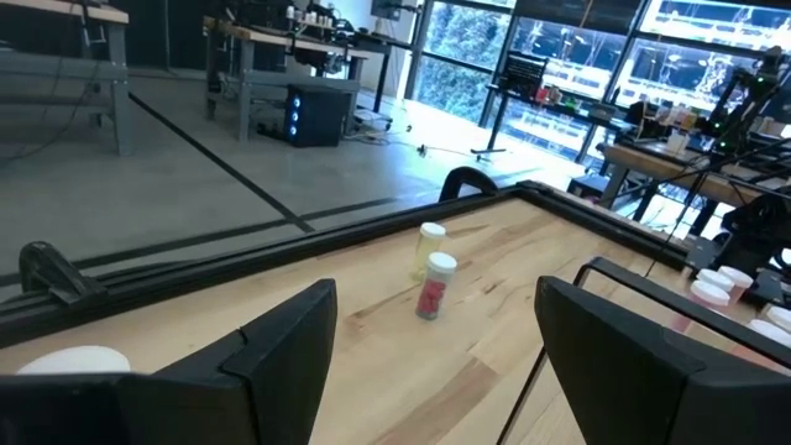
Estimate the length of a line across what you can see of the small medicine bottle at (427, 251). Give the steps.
Physical size ≈ 6.3 cm
Edges: (422, 278), (434, 224)
Size in pixels = √((434 − 422)² + (278 − 224)²) = 55 px
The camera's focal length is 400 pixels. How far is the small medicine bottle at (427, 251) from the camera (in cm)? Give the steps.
Distance = focal length × physical size ÷ size in pixels = 400 × 6.3 ÷ 55 = 45.8 cm
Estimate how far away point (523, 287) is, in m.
0.479
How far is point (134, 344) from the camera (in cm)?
28.3
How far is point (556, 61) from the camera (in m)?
3.687
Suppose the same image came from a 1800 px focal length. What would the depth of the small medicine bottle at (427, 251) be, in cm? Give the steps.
Distance = focal length × physical size ÷ size in pixels = 1800 × 6.3 ÷ 55 = 206.2 cm
